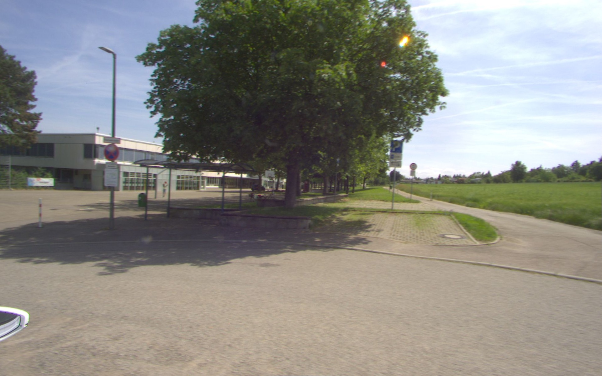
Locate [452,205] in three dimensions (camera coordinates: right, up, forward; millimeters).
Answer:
(12137, -865, 24751)

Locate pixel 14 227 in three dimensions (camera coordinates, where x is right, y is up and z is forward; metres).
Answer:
(-10.14, -1.17, 10.89)

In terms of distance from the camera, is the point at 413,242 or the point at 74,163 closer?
the point at 413,242

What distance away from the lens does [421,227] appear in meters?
11.0

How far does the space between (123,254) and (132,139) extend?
165ft

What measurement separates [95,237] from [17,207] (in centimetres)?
1152

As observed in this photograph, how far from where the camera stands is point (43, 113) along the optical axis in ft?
127

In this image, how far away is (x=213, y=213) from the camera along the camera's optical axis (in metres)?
14.9

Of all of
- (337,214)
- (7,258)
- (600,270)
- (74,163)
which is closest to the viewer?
(600,270)

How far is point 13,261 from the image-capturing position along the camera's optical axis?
6721mm

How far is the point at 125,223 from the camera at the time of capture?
1250 cm

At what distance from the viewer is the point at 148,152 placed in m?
54.1

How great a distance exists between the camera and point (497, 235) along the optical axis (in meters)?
9.68

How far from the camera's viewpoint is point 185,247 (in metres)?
8.22

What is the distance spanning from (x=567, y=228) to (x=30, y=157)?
67.2 metres

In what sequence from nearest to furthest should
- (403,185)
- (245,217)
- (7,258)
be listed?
(7,258), (245,217), (403,185)

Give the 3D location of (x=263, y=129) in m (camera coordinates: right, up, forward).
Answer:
(-1.21, 1.97, 9.88)

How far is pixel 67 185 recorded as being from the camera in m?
49.7

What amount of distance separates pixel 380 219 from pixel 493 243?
194 inches

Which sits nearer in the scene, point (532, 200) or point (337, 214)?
point (337, 214)

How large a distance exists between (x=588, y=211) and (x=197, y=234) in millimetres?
15493

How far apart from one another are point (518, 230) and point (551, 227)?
6.77ft

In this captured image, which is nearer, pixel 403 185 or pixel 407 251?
pixel 407 251
